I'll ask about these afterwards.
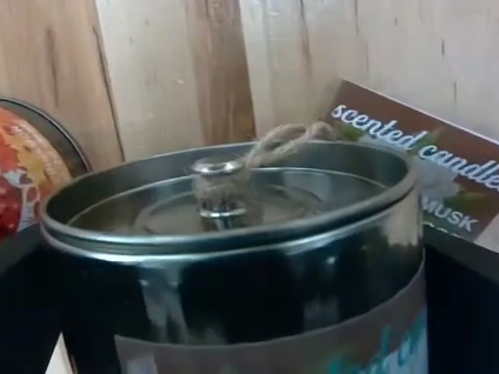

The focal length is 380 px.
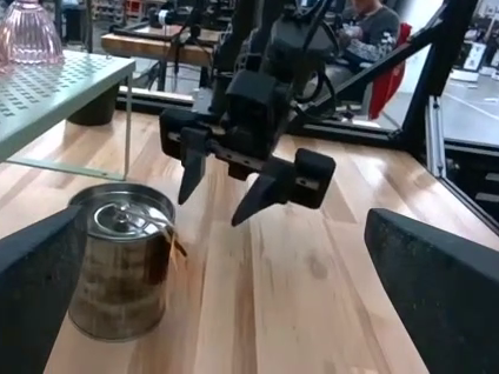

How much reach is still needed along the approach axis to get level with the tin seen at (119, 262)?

0.110 m

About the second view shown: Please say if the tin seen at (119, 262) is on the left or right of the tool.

Left

